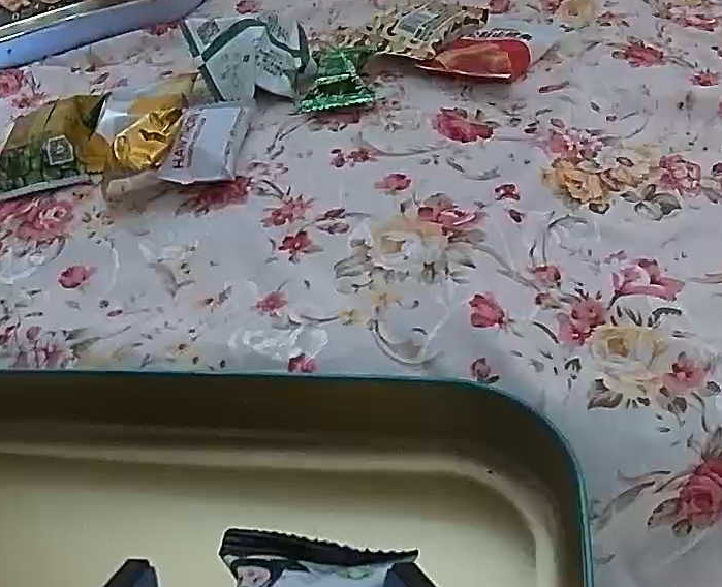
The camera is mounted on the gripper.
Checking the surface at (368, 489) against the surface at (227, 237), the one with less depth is the surface at (368, 489).
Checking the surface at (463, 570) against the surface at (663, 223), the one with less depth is the surface at (463, 570).
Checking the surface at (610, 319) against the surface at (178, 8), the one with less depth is the surface at (610, 319).
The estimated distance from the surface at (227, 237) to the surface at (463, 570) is 15.2 centimetres.
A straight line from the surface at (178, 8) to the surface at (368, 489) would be 34.2 centimetres long.
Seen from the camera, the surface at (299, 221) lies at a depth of 28.8 centimetres.
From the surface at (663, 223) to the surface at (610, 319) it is 5.5 centimetres.
